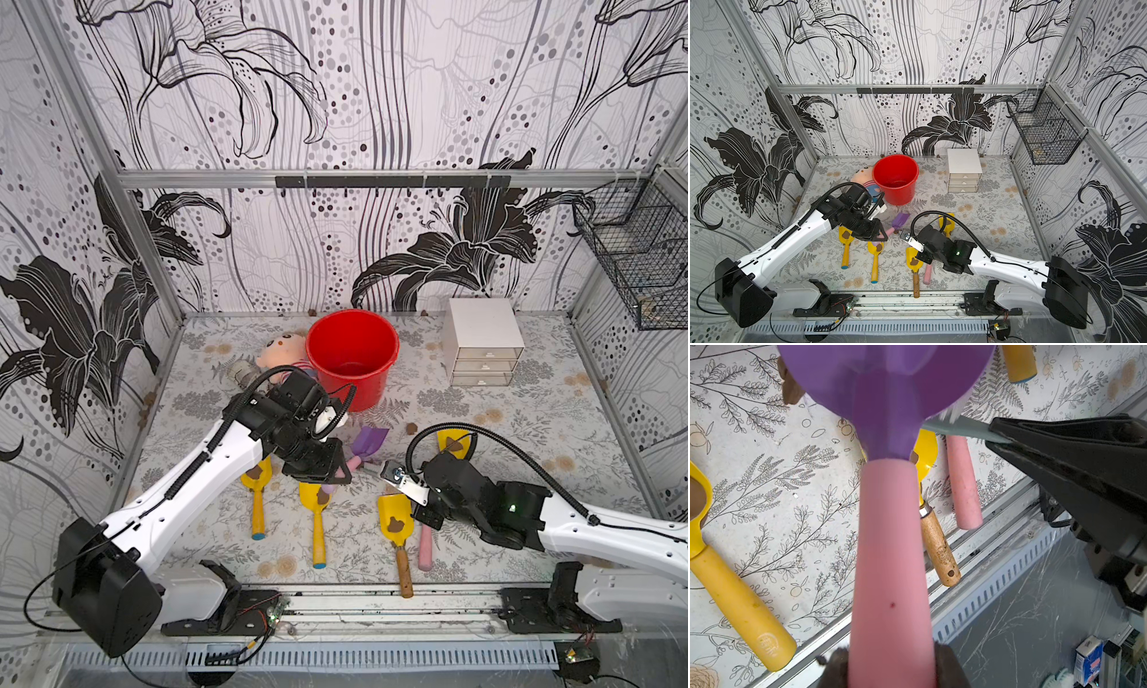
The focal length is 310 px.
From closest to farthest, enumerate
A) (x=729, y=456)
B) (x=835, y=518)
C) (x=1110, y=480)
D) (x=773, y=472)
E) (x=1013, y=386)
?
(x=1110, y=480)
(x=729, y=456)
(x=773, y=472)
(x=835, y=518)
(x=1013, y=386)

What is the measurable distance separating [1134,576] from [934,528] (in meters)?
0.16

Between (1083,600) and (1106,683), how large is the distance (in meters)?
0.30

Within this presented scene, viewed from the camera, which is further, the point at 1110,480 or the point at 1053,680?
the point at 1053,680

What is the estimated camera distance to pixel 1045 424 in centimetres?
17.6

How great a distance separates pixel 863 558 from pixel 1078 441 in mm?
119

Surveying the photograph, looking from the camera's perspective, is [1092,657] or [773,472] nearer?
[773,472]

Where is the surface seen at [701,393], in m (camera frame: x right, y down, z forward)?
(-0.132, -0.070, 0.174)

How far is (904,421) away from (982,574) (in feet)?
1.11

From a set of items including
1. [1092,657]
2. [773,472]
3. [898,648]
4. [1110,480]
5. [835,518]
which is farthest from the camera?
[1092,657]

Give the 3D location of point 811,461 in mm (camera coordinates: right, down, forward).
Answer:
(-81, -39, 231)

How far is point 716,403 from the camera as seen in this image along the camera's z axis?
0.18m

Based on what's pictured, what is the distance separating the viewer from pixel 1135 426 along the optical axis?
0.17 meters

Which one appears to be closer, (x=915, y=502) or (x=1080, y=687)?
(x=915, y=502)

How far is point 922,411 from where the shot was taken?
9.7 cm

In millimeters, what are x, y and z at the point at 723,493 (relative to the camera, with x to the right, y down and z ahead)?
(-132, -14, 200)

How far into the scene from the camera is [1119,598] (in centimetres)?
17.8

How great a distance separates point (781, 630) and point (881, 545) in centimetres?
19.2

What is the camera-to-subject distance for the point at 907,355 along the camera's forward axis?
0.319ft

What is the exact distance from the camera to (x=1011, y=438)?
163 millimetres

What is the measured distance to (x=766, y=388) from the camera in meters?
0.19

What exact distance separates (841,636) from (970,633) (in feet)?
0.63

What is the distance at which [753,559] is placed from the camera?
0.751ft
